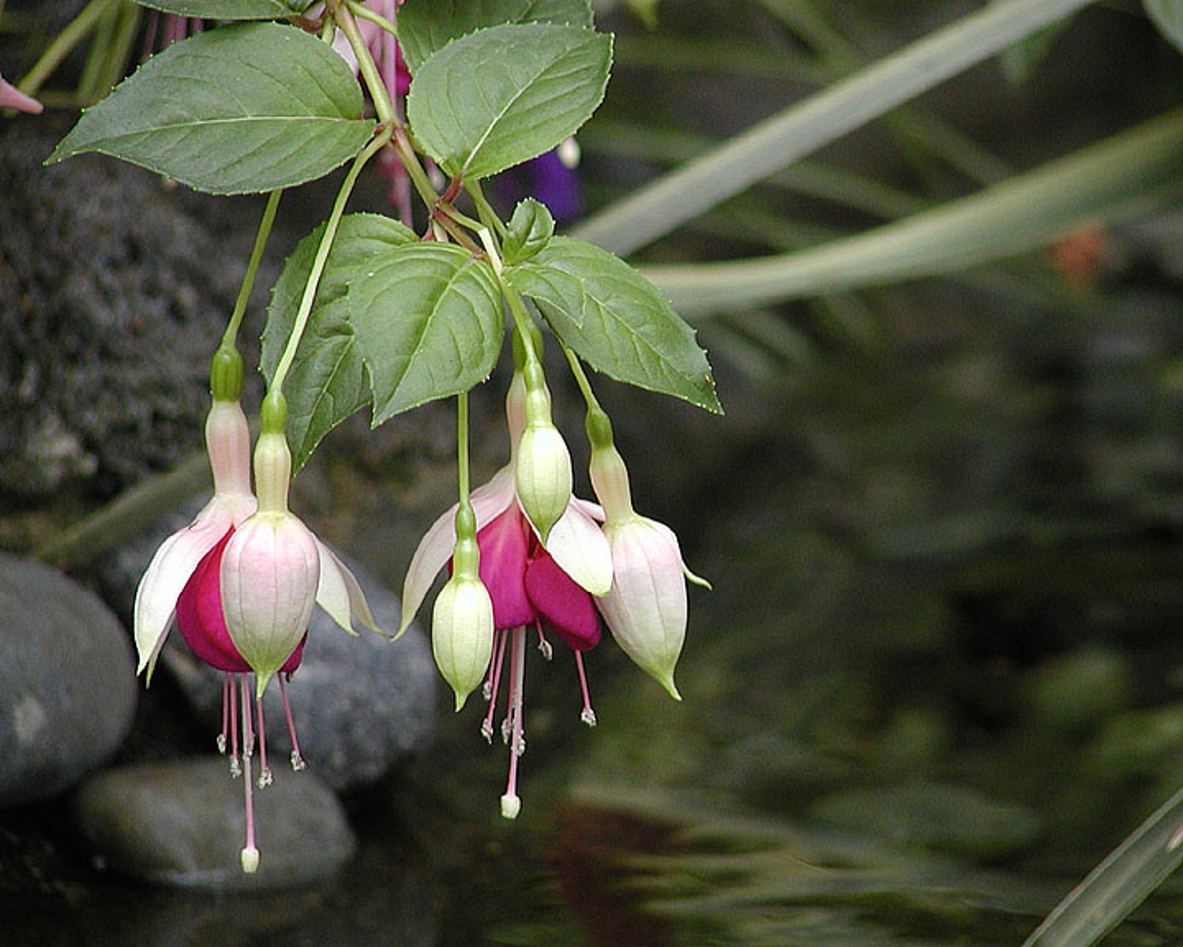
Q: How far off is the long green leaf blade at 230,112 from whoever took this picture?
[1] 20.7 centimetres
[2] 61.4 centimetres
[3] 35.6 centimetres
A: [3]
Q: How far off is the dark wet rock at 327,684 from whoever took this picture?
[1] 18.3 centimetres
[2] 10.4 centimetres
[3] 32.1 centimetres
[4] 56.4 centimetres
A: [4]
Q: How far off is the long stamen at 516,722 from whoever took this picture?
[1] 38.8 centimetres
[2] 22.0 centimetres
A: [1]
